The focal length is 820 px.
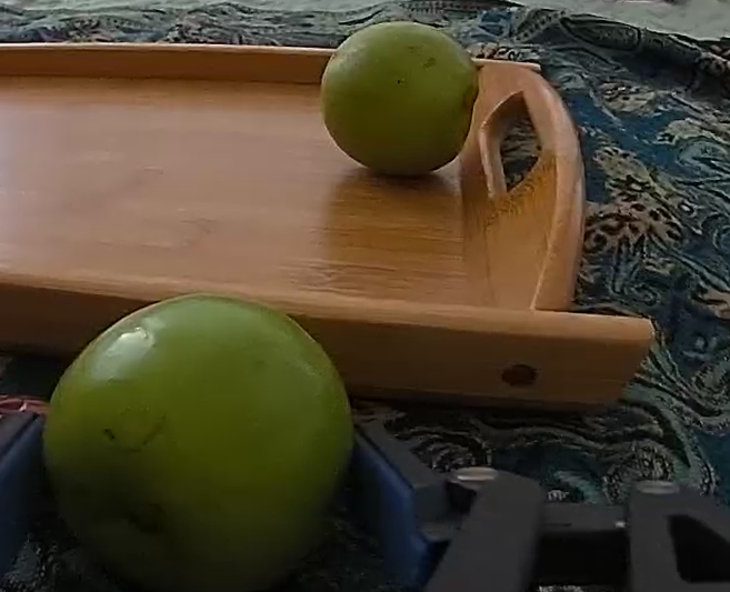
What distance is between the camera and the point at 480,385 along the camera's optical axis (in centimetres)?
19.4

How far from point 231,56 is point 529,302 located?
26.0 centimetres

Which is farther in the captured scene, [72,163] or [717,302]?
[72,163]

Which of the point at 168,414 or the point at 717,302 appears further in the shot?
the point at 717,302

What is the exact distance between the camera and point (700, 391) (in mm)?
207

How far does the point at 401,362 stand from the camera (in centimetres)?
19.3

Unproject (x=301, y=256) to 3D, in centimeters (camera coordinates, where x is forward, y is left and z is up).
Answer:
(25.1, 1.9, 1.2)

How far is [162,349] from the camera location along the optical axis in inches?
4.67

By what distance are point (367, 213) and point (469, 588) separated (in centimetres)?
21.1

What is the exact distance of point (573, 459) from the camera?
7.28 inches

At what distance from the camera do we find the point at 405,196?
292 mm

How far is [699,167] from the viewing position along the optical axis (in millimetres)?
337

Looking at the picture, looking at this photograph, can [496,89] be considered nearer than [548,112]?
No

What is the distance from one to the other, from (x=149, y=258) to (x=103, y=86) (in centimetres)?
18.9

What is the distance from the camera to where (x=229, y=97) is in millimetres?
384

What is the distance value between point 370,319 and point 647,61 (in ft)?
1.253

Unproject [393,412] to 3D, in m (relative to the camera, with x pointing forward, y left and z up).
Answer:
(0.200, -0.007, -0.028)

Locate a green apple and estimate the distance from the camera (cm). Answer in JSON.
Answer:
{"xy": [199, 447], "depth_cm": 11.2}
